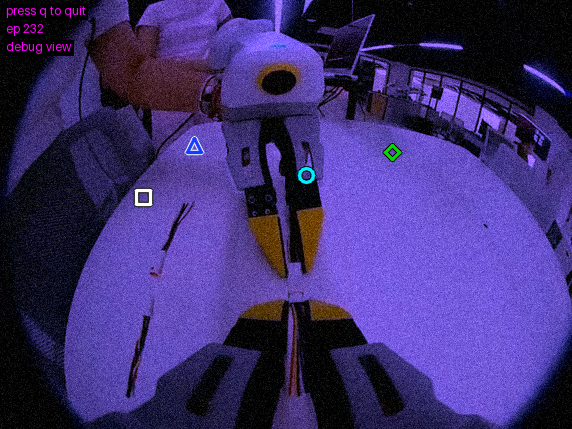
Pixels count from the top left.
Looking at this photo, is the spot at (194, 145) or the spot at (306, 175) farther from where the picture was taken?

The spot at (194, 145)

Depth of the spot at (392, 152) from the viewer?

14.1 inches

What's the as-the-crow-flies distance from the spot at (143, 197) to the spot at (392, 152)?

18.9 inches

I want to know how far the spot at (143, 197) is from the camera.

8.5 inches

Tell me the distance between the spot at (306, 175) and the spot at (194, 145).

13.2 inches

